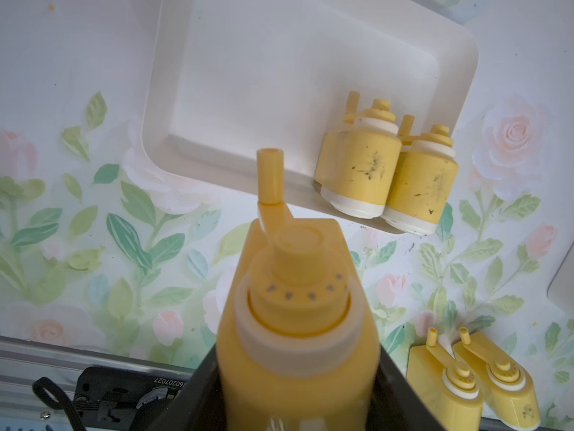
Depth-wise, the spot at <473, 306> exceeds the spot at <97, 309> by 56 millimeters.
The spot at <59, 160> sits 237 millimeters from the camera.
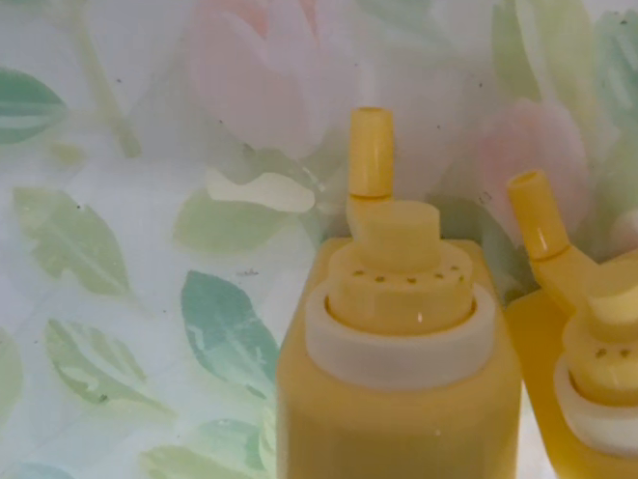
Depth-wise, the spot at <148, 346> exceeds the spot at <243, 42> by 31 millimeters.
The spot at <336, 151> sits 181 millimeters from the camera.
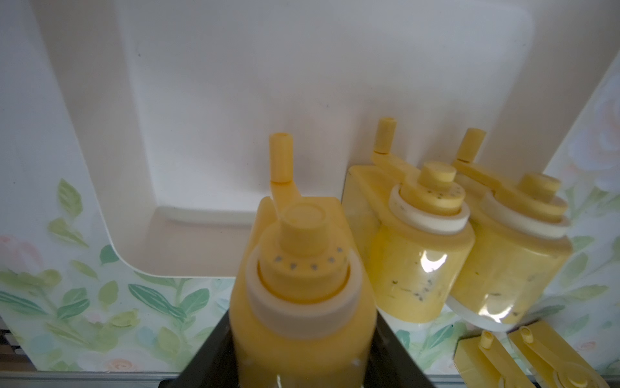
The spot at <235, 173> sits 166 millimeters from the camera.
